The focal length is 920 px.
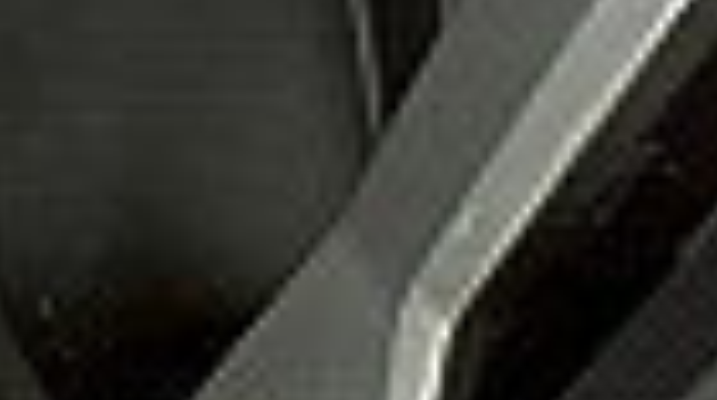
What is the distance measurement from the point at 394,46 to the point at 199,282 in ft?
0.414

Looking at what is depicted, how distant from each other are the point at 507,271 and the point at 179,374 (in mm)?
159

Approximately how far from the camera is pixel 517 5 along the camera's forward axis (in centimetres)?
15.7

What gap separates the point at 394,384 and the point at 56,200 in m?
0.142

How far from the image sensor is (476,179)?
166mm

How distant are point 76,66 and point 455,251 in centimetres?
16.1

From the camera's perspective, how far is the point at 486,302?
6.98 inches

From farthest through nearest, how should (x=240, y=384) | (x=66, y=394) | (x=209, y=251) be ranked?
(x=209, y=251), (x=66, y=394), (x=240, y=384)

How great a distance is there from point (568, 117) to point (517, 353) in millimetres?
62

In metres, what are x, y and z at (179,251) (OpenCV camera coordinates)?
(-0.061, 0.017, 0.305)

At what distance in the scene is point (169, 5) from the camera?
0.310 metres

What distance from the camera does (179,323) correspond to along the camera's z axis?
30.3cm

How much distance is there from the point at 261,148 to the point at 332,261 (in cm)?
15.5

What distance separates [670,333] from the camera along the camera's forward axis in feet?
0.491

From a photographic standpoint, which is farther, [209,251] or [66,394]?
[209,251]

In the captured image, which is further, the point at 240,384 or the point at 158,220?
the point at 158,220

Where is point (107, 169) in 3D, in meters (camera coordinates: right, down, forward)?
(-0.080, -0.010, 0.287)

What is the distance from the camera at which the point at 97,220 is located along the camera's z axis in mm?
283

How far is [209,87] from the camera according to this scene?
0.320 metres

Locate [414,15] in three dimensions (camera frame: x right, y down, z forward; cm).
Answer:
(2.0, -7.0, 36.6)

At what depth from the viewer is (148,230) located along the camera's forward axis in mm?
296

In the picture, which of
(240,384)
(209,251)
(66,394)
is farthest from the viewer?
(209,251)
